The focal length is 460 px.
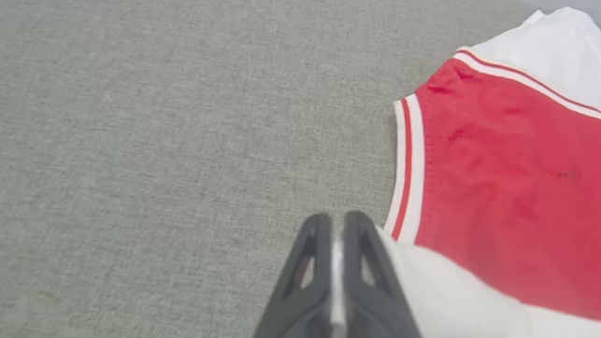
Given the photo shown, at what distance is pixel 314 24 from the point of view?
323 mm

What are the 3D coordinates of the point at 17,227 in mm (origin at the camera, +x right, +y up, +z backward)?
(-116, -24, -199)

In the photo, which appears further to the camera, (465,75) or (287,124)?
(465,75)

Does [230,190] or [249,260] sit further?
[230,190]

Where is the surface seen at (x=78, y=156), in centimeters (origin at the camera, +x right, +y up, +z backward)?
(-10.2, 0.6, -22.4)

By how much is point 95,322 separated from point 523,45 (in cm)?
31.5

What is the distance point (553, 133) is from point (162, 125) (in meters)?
0.220

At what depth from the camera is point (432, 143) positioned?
0.242 metres

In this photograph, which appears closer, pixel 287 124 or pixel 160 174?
pixel 160 174

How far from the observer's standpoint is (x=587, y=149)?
0.253 meters

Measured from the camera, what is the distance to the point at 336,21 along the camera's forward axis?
0.329 m

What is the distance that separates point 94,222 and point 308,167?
0.321 ft

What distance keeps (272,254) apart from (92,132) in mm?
109

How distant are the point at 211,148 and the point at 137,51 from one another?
0.288ft

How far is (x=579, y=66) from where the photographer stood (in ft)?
1.045

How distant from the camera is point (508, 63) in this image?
30.1 cm

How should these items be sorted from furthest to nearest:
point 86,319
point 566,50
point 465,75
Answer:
point 566,50
point 465,75
point 86,319

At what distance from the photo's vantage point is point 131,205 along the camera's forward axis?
208 millimetres

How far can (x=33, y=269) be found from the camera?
18.8 centimetres

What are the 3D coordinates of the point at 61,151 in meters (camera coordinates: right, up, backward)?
(-0.110, 0.008, -0.225)

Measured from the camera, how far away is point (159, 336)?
0.175 m

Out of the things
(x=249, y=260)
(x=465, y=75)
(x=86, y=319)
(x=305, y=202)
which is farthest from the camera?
(x=465, y=75)

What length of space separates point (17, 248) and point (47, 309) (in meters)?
0.031
